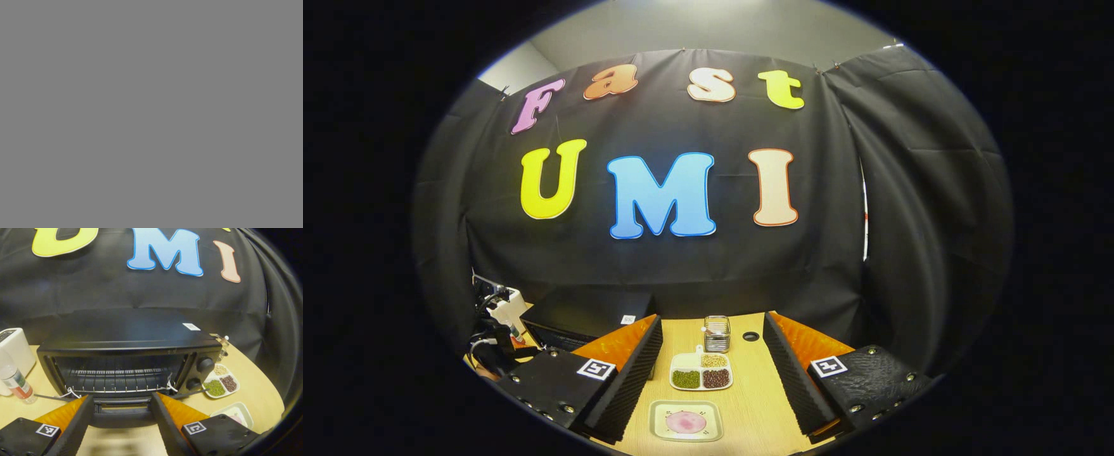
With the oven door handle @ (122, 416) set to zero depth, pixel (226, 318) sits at 21.2 inches.
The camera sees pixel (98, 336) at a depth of 8.2 inches.
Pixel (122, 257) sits 15.0 inches from the camera.
